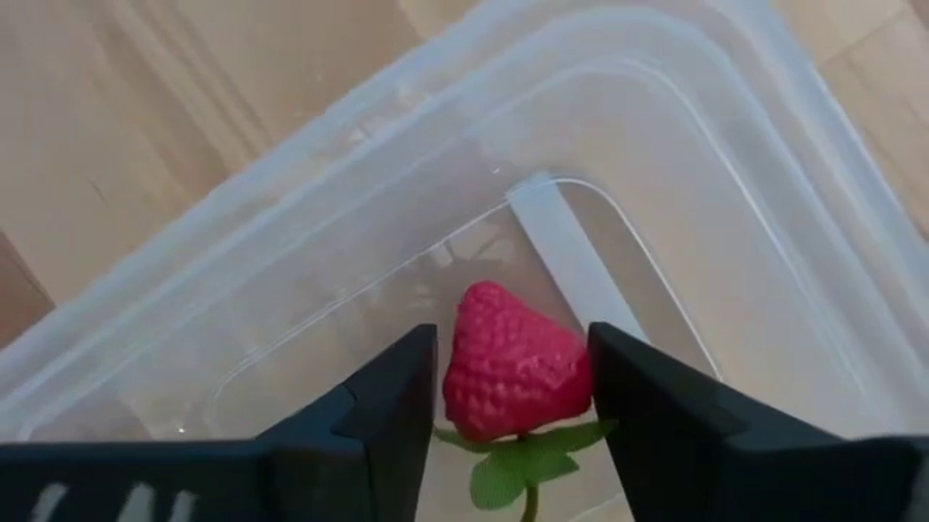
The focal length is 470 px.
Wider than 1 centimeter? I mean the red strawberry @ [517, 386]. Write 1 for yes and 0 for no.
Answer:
1
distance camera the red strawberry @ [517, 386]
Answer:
Roughly 0.094 meters.
